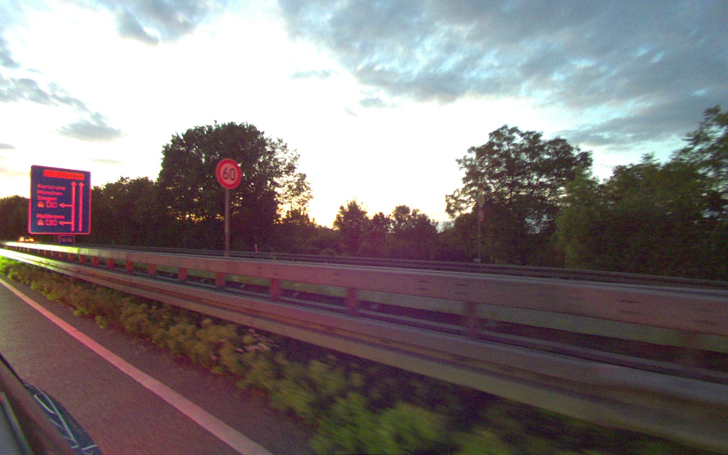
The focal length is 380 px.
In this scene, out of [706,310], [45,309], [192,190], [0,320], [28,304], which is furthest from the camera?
[192,190]

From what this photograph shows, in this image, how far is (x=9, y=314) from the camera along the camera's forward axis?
722cm

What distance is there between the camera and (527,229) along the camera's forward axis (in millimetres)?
29086

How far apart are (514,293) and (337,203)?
99.9ft

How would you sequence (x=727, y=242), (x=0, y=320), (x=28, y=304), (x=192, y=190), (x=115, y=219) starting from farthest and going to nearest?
(x=115, y=219) > (x=192, y=190) > (x=727, y=242) > (x=28, y=304) > (x=0, y=320)

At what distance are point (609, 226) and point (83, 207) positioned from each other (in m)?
25.4

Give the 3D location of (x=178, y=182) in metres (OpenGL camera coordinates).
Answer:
(-16.54, 3.92, -34.79)

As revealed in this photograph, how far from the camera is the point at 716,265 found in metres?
13.3

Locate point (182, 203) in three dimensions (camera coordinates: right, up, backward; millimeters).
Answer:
(-16190, 1990, -34738)

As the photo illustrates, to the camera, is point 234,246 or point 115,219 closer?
point 234,246

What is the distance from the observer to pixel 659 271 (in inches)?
559

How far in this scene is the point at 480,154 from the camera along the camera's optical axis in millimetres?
32463

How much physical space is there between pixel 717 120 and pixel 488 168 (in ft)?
65.9

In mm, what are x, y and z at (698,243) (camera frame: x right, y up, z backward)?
(11863, -586, -13181)

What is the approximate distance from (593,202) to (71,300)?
1817 centimetres

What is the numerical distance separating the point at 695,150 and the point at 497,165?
16446 mm

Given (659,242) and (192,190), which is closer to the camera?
(659,242)

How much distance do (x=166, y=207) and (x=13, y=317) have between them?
37.1 metres

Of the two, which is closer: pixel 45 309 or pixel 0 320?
pixel 0 320

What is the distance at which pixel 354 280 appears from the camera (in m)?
15.3

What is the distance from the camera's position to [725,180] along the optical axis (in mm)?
13140

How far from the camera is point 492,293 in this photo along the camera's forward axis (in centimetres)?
1194

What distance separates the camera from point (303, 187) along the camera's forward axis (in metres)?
33.6
